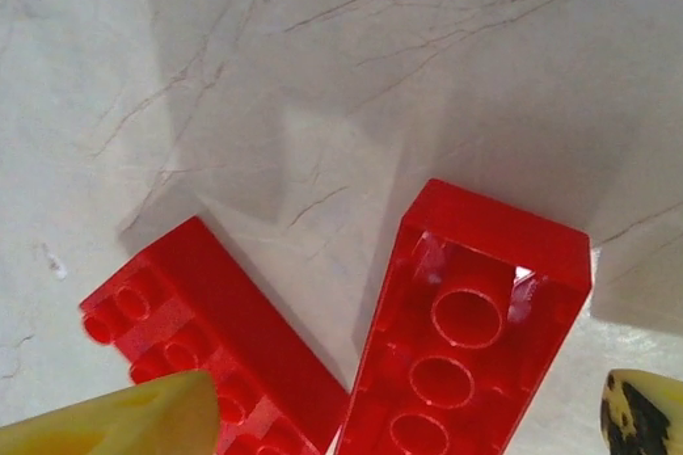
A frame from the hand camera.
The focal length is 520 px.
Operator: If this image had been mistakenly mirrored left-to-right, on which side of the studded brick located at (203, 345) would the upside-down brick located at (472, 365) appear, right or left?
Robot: Left
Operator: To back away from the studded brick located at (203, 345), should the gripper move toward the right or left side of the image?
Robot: Right
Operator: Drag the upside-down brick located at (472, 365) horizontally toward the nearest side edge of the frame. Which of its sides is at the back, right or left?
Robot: Left
